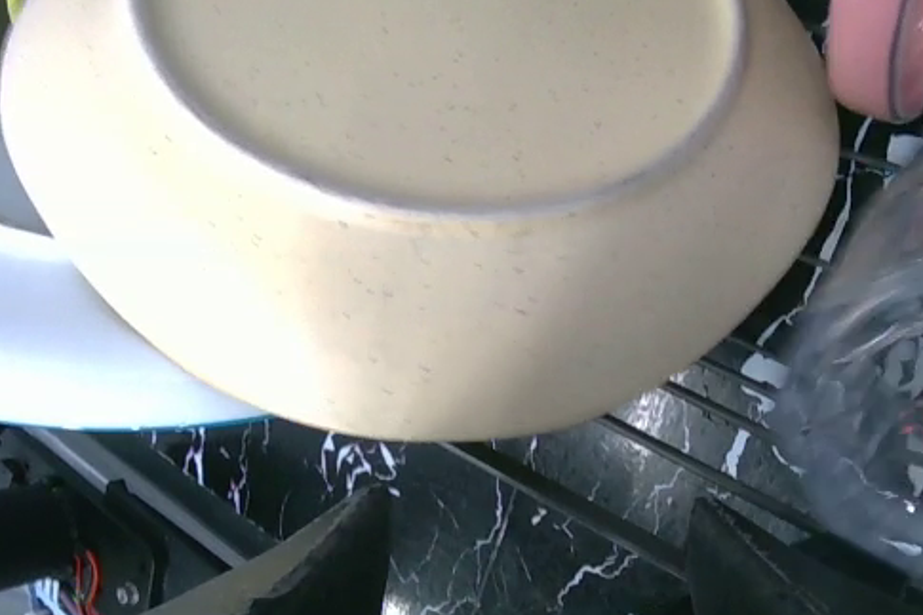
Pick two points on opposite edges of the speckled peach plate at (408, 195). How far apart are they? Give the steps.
True size ≈ 18.0 cm
Edges: (29, 193), (828, 193)
Apparent size = 828 - 29 = 799 px
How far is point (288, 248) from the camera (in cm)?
13.8
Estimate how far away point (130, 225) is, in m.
0.142
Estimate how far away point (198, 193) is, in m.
0.139
